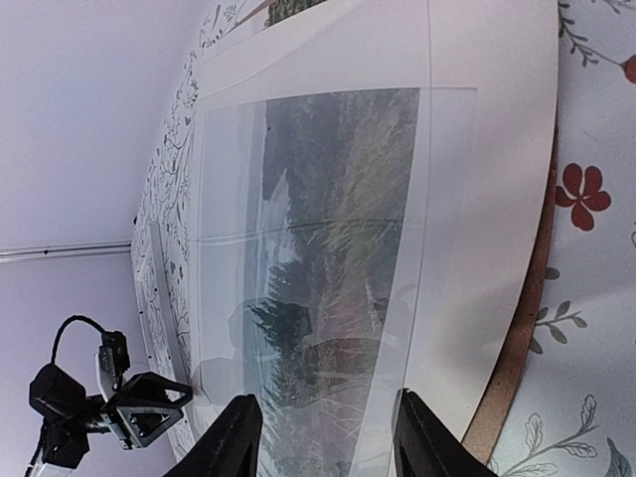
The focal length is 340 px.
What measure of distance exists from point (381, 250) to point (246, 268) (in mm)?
122

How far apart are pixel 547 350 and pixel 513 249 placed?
3.1 cm

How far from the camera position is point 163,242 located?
46.6cm

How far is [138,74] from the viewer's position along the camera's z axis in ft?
1.236

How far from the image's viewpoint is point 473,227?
3.81 inches

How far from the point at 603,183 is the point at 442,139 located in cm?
5.3

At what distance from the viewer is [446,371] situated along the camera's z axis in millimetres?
106

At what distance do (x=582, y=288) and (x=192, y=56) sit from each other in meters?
0.407

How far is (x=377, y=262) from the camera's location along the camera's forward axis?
13.0 cm

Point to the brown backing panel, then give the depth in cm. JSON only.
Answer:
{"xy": [509, 383], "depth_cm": 8.7}

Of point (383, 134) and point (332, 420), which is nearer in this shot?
point (383, 134)

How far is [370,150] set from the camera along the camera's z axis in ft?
0.424

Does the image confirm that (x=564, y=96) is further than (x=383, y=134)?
No

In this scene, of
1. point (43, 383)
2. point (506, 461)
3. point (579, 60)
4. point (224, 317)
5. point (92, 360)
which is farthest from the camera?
point (92, 360)

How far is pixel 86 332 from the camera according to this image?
0.799 meters

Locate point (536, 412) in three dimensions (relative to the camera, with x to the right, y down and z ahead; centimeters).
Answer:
(6.6, 5.4, 7.9)

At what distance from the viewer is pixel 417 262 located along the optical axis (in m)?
0.115

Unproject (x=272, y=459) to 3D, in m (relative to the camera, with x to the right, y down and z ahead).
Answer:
(-0.037, 0.174, 0.225)
